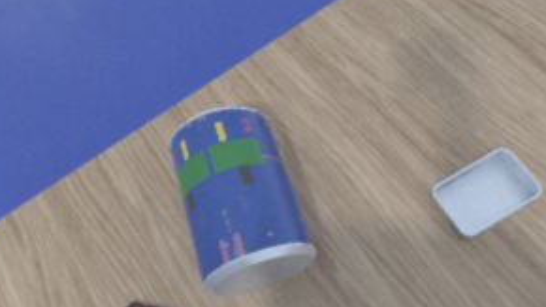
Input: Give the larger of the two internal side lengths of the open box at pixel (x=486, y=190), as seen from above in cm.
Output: 6.4
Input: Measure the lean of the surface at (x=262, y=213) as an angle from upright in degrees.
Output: 66
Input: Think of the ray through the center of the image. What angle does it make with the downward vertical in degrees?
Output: 30
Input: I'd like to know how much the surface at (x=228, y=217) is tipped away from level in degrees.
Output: 7
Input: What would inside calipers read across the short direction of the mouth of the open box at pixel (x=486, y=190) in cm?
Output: 4.0
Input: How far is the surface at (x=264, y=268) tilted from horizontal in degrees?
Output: 89
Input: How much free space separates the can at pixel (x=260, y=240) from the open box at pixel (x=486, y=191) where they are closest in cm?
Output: 9.4
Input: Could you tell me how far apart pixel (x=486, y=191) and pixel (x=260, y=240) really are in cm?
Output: 17.6
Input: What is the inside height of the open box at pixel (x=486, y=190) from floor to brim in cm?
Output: 1.3
